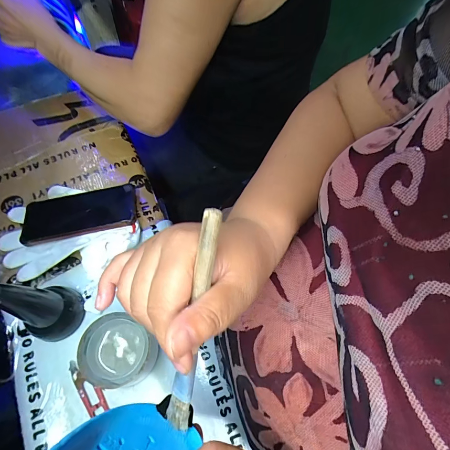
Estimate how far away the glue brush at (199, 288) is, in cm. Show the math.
Edges: (212, 208), (175, 428)
Actual size across the view ≈ 13.8 cm
Size in pixels = √((212 − 175)² + (428 − 208)²) = 223 px
Focal length ≈ 300 px
Depth = focal length × actual size / size in pixels = 300 × 13.8 / 223 = 18.6 cm
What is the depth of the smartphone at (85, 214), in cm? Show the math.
Edges: (22, 226), (136, 202)
Actual size across the view ≈ 18.3 cm
Size in pixels = √((136 − 22)² + (226 − 202)²) = 116 px
Depth = focal length × actual size / size in pixels = 300 × 18.3 / 116 = 47.3 cm
